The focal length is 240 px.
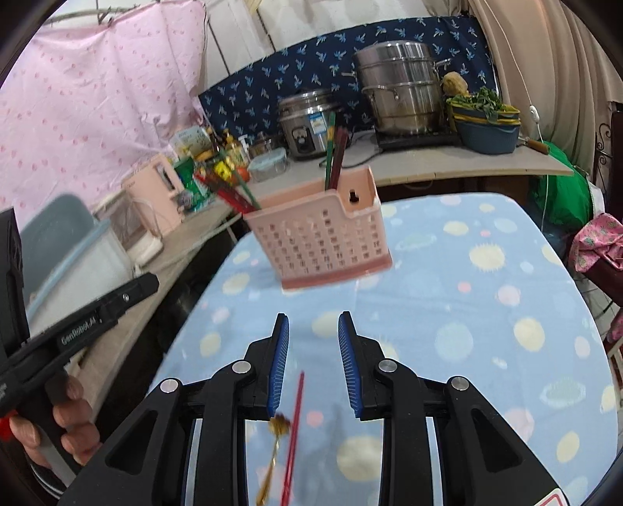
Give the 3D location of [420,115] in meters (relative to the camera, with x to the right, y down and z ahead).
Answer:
(0.328, -0.447, 0.587)

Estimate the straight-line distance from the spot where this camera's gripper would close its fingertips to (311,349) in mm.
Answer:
181

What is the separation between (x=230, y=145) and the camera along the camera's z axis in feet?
3.17

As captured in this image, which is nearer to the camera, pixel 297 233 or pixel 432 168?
pixel 297 233

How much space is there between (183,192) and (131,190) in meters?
0.23

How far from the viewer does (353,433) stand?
0.639ft

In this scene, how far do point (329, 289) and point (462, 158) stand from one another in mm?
540

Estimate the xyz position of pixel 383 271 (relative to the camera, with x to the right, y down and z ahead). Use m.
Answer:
(0.106, 0.016, 0.355)

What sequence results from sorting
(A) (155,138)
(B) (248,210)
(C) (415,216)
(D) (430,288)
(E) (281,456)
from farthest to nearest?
(A) (155,138), (C) (415,216), (B) (248,210), (D) (430,288), (E) (281,456)

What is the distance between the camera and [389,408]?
0.06m

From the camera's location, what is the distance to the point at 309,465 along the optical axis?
17.7 cm

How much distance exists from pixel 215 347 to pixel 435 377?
314 millimetres

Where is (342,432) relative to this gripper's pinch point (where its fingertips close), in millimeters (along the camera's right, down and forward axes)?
(28, 137, 70)

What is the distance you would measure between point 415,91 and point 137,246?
919mm

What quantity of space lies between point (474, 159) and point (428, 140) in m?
0.17

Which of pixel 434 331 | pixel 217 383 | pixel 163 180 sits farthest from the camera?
pixel 163 180

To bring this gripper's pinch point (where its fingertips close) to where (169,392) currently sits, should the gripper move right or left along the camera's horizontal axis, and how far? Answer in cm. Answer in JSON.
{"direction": "left", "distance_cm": 4.8}

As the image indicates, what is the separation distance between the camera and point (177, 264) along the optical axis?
18.62 inches

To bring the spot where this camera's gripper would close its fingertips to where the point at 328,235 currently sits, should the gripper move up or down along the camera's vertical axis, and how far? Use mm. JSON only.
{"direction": "up", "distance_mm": 71}

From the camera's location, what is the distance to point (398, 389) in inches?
2.53

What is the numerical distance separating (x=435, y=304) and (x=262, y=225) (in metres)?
0.26

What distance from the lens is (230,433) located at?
4.9 cm

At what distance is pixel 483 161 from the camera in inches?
19.43

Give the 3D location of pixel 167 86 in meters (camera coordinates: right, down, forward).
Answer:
(-0.671, -0.806, 0.735)

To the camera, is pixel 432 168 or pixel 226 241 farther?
pixel 226 241

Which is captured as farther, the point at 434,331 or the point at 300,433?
the point at 434,331

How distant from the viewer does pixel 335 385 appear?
0.24 metres
